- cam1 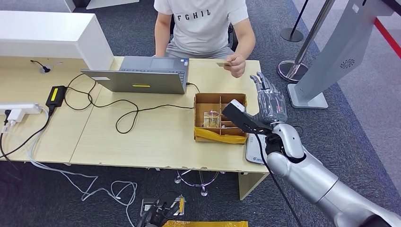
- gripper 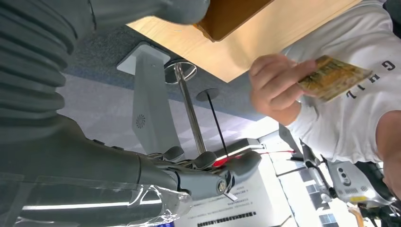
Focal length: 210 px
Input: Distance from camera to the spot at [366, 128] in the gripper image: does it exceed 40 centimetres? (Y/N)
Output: Y.
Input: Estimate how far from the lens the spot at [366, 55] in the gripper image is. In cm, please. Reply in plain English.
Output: Depth: 52.8 centimetres.
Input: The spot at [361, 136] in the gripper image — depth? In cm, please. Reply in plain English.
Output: 52.6 centimetres or so.
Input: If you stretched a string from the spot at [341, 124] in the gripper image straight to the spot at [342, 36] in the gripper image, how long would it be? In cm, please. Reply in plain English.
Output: ~24.4 centimetres
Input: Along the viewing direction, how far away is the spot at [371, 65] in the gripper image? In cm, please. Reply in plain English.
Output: Looks like 52.1 centimetres.
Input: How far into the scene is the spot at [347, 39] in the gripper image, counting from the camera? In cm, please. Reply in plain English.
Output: I'd estimate 57.1 centimetres.
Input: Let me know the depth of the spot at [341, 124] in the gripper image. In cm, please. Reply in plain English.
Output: Somewhere near 54.9 centimetres.
